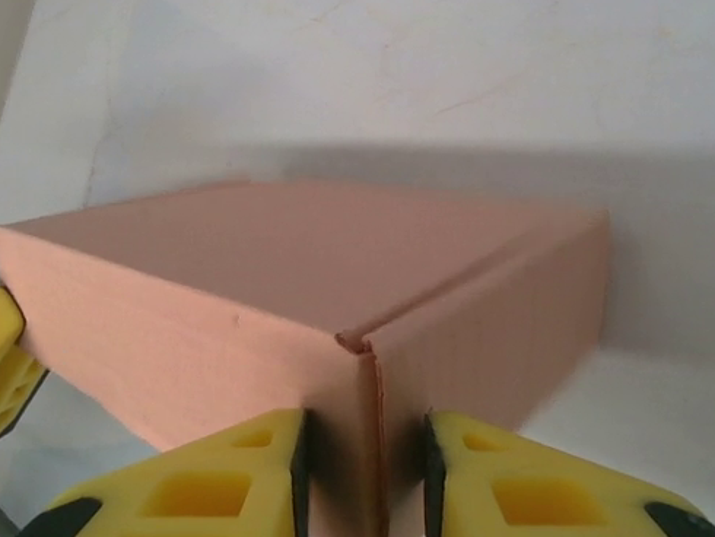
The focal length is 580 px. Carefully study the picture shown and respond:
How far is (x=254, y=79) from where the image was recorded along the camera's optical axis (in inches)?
11.28

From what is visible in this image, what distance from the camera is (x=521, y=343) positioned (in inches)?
4.77

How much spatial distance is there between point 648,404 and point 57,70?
0.47m

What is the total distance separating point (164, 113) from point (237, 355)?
0.27m

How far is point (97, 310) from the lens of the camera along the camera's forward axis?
0.456 ft

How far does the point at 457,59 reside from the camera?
21.2 cm

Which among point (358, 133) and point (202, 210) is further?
point (358, 133)

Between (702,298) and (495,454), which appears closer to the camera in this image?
(495,454)

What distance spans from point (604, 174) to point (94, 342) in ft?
0.49

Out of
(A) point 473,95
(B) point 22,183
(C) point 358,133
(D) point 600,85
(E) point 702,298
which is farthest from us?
(B) point 22,183

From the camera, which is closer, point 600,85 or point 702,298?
point 702,298

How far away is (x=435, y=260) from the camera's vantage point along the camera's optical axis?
4.63 inches

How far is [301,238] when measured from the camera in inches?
5.65

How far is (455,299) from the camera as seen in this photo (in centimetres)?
9.9

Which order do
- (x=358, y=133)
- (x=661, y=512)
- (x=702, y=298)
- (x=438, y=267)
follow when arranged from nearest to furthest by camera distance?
(x=661, y=512) → (x=438, y=267) → (x=702, y=298) → (x=358, y=133)

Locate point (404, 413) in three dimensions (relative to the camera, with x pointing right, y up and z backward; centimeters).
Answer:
(0.7, -2.2, -8.7)

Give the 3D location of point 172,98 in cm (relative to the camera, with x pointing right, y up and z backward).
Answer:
(-10.8, 10.0, -33.1)

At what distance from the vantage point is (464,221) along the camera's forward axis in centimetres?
15.5

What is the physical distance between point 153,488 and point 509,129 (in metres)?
0.16

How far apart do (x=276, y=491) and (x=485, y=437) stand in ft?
0.10

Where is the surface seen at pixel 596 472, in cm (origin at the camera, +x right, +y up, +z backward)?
(3.0, -2.5, -7.2)

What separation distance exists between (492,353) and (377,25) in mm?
178

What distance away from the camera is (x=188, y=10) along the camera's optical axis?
1.115 feet
